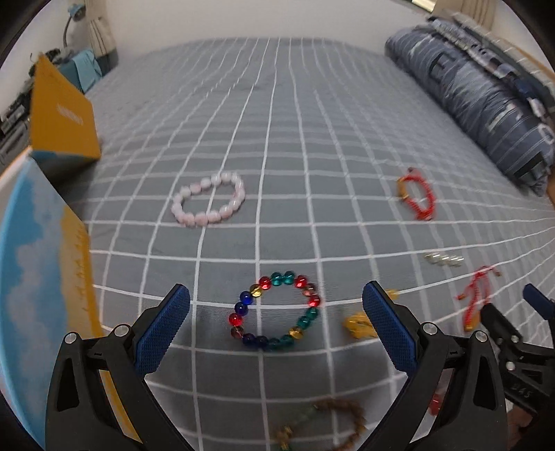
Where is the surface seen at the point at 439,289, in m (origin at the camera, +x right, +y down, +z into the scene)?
(0.163, 0.062, 0.160)

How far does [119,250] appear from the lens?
0.552 ft

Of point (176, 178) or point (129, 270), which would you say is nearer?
point (129, 270)

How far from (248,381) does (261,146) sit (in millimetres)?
262

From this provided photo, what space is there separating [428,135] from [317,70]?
40.5 centimetres

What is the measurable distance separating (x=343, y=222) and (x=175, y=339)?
18.0 centimetres

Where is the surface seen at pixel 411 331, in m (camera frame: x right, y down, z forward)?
(0.052, 0.040, 0.063)

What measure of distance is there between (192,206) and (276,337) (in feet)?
0.483

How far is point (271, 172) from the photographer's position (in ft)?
0.781

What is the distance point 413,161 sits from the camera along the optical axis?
27.8cm

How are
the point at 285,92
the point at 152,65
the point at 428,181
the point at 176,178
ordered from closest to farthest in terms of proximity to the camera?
the point at 176,178, the point at 428,181, the point at 285,92, the point at 152,65

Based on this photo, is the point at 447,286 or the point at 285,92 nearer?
the point at 447,286

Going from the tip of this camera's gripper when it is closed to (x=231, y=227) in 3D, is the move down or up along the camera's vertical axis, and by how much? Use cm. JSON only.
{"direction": "up", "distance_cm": 3.6}

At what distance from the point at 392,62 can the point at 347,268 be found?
3.551 ft

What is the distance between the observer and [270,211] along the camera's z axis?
0.204 meters

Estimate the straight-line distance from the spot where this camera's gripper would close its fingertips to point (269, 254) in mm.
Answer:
49

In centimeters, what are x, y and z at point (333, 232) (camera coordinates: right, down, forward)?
(5.3, 0.4, 19.1)

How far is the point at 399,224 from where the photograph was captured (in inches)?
7.88

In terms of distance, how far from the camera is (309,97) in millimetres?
403

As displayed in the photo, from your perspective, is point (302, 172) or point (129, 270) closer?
point (129, 270)

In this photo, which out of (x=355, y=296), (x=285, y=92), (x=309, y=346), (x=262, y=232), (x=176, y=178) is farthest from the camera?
(x=285, y=92)

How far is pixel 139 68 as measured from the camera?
22.51 inches

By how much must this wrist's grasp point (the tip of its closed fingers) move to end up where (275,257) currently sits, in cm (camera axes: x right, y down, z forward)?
(0.0, -1.0, 4.4)

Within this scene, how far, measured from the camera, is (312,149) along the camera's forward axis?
271mm

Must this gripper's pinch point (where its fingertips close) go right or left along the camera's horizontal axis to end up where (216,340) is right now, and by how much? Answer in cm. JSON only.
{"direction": "left", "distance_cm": 4.3}

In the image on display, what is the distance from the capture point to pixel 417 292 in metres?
0.159

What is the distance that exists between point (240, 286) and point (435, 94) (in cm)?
92.4
